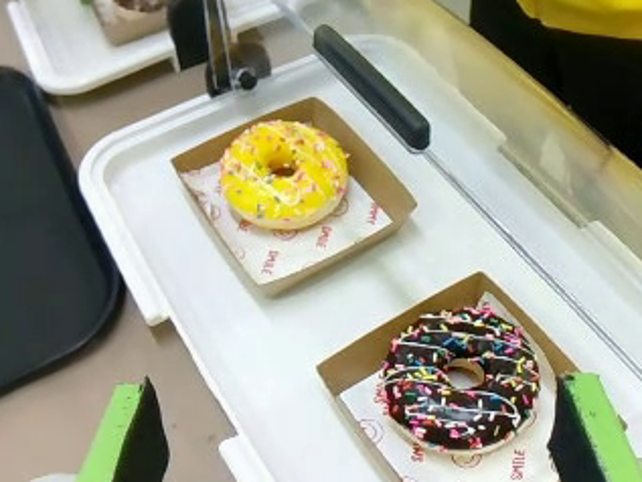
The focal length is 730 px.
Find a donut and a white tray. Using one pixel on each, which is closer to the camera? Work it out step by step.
Donut: at (446, 416), depth ~ 40.1 cm
White tray: at (256, 349), depth ~ 46.0 cm
Comparison: 40.1 < 46.0
Closer to the camera: donut
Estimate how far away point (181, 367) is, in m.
0.45
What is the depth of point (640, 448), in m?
0.40
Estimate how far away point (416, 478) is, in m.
0.40
